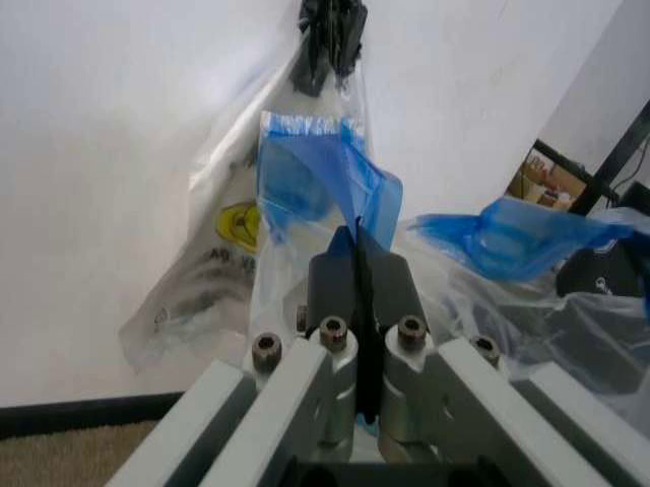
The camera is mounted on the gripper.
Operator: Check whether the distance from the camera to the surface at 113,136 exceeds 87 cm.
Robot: no
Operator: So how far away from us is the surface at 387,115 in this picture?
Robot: 48.6 cm
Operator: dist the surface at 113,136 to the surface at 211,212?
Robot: 12.2 cm
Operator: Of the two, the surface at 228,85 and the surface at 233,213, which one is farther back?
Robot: the surface at 233,213
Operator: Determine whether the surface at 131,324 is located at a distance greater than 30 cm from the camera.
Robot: yes
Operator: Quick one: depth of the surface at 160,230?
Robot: 42.9 cm
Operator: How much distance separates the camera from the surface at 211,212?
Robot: 36.8 cm
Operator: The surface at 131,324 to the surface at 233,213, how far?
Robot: 15.8 cm
